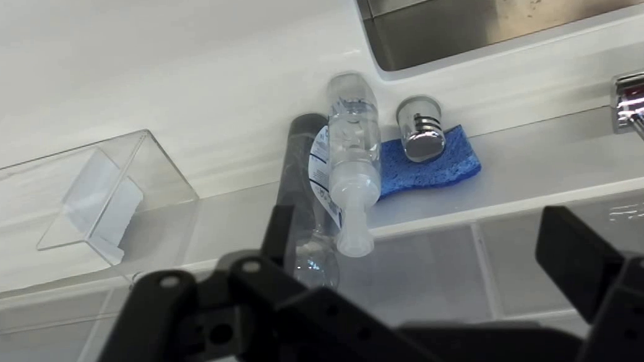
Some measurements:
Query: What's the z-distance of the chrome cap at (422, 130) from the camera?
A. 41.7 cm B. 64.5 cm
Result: A
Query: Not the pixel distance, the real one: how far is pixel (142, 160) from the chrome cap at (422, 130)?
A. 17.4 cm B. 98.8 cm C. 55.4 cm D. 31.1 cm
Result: D
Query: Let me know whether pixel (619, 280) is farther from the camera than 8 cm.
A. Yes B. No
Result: A
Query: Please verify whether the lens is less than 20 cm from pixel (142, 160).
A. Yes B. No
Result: B
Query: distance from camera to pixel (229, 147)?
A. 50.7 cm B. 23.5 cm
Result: A
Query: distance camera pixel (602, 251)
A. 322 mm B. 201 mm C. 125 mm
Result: C
